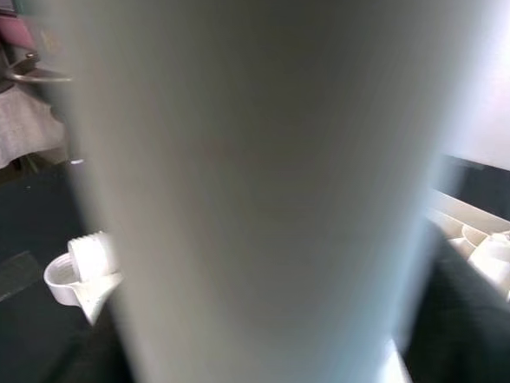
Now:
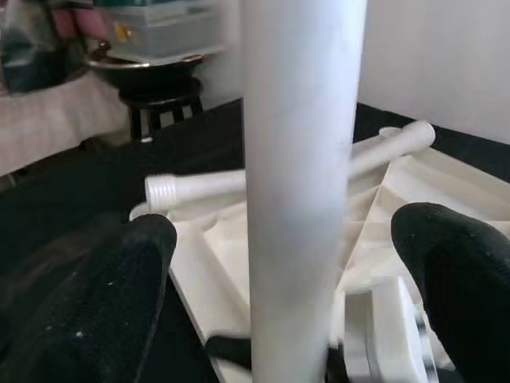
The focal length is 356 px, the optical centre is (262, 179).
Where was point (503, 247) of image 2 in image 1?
on the gripper
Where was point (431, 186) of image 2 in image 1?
hidden
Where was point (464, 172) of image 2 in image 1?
hidden
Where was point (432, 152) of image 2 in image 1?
hidden
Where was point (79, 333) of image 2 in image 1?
on the gripper
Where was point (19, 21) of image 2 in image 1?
out of view
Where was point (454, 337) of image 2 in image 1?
on the gripper
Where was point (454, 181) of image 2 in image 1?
hidden
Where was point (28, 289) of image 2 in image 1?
out of view
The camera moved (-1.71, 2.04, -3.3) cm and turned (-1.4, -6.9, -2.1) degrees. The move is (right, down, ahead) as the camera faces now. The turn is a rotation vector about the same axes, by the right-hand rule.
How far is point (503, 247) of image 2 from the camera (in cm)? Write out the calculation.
Match in image 1: it moves with the camera, so can't triangulate
Depth ~ 6.8 cm
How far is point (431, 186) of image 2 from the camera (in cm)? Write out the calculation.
Match in image 1: hidden, so can't triangulate
Depth ~ 52.4 cm
